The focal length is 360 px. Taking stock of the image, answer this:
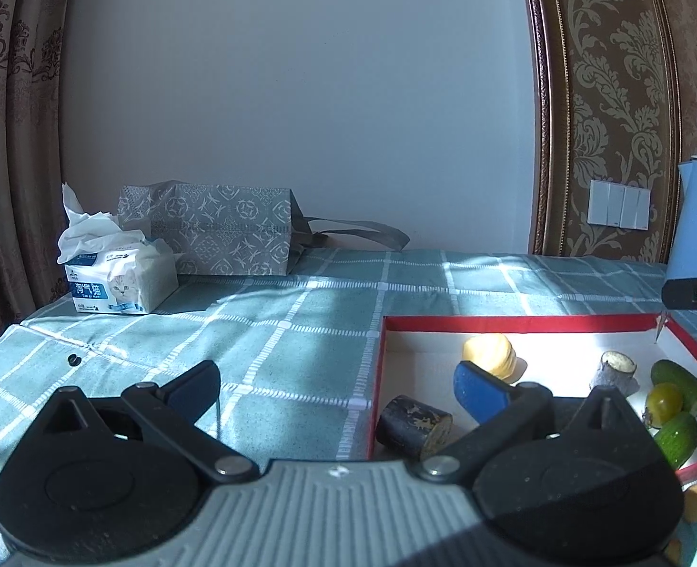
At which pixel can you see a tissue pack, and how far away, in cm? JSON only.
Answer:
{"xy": [117, 279], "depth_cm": 35.3}

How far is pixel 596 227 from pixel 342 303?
1.862ft

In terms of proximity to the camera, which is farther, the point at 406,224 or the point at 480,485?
the point at 406,224

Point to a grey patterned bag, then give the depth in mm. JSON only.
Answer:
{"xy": [215, 234], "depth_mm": 472}

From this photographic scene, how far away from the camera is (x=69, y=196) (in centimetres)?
34.8

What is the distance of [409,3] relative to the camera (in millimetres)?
555

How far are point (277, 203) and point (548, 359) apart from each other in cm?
36.6

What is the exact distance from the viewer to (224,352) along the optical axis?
1.024 ft

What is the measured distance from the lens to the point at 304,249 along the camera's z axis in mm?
567

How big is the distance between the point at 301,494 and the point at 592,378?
287mm

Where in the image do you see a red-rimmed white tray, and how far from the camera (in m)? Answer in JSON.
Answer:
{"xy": [515, 324], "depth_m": 0.295}

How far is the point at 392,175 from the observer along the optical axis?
69.2cm

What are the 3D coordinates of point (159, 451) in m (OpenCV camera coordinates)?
(-0.039, 0.035, 0.060)

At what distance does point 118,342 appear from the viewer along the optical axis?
31.3cm

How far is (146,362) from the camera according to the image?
0.29m

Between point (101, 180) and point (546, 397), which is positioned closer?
point (546, 397)

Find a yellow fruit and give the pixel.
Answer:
[489,361]

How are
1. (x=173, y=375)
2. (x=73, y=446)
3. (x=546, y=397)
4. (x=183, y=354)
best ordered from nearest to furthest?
(x=73, y=446) < (x=546, y=397) < (x=173, y=375) < (x=183, y=354)

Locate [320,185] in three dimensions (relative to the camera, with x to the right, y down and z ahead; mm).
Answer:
(-58, -205, 723)

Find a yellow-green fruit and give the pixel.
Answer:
[664, 399]

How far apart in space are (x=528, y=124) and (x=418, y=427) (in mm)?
662

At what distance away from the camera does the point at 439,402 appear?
24.4 centimetres
